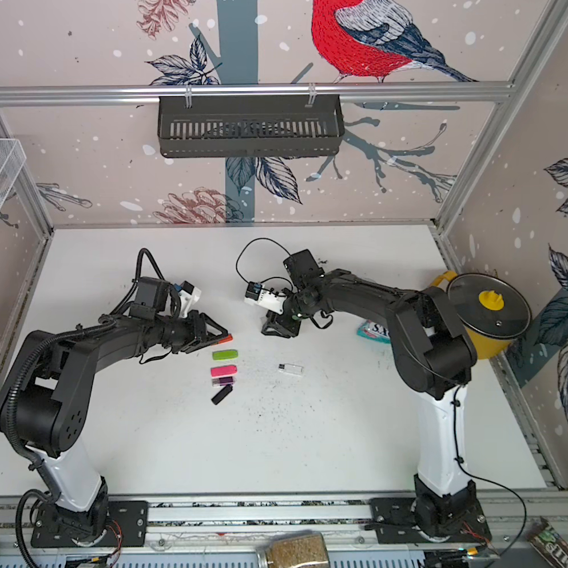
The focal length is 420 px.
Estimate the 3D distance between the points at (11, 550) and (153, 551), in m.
0.247
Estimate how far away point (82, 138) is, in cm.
105.9
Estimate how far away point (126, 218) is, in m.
1.252
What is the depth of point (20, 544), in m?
0.700
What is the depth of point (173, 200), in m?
1.218
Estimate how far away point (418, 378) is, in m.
0.564
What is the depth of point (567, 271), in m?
0.789
